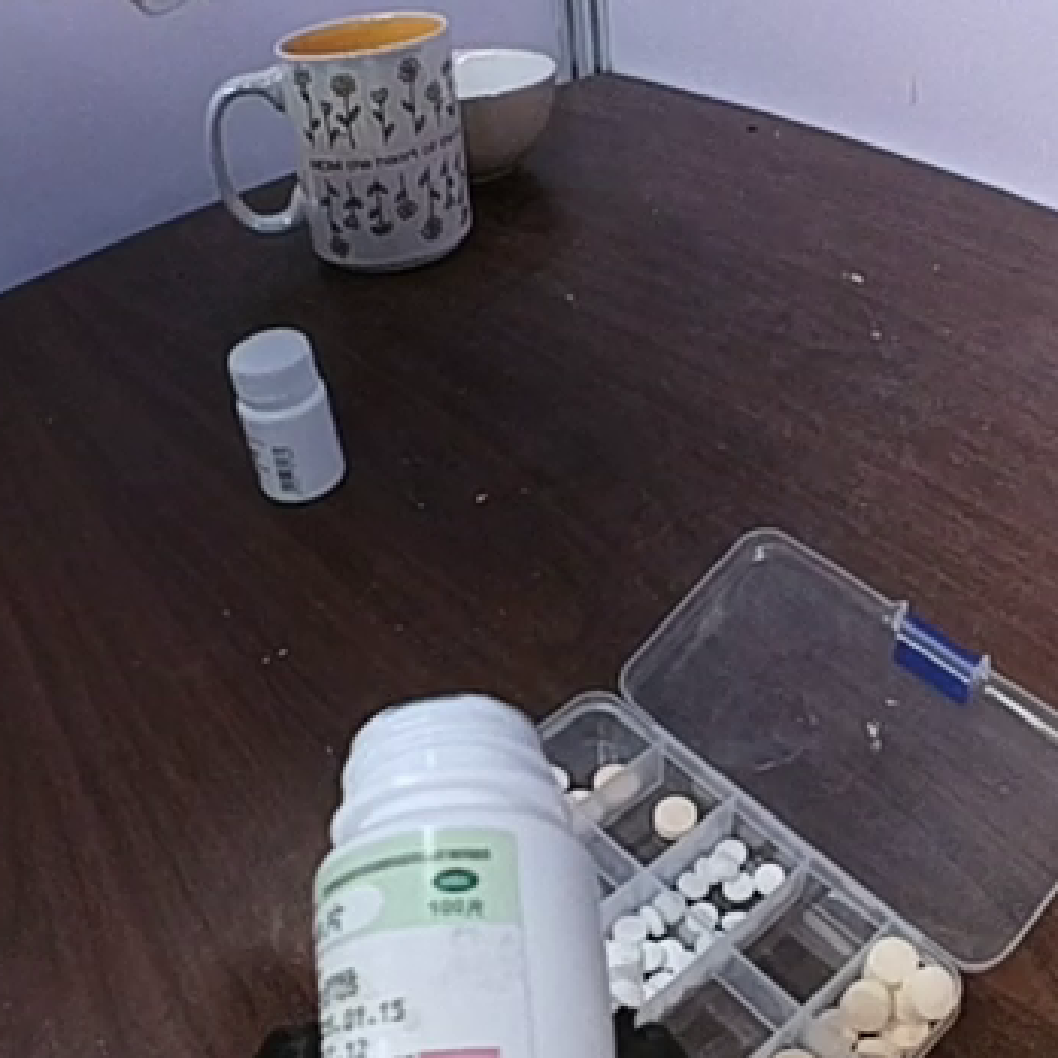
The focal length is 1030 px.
Which way do you tap the small bottle at pixel column 274, row 374, left or right in this view, to close the gap between it and the white bottle at pixel column 462, row 968?
Right
For which would a laser rangefinder at the camera measure a longer light flight time: the mug or the white bottle at pixel column 462, row 968?
The mug
Of two statements, 'the mug is left of the centre' and 'the mug is right of the centre', which is true, the first or the second?
The first
Splitting the picture with one vertical line so the white bottle at pixel column 462, row 968 and the small bottle at pixel column 274, row 374 land on different sides, which side gets the small bottle at pixel column 274, row 374: left or right?
Left
Would a student be correct in claiming the camera is closer to the white bottle at pixel column 462, row 968 than to the small bottle at pixel column 274, row 374?
Yes
Which of the image's two halves, left or right, should you print if you want the mug out of the print?
Right
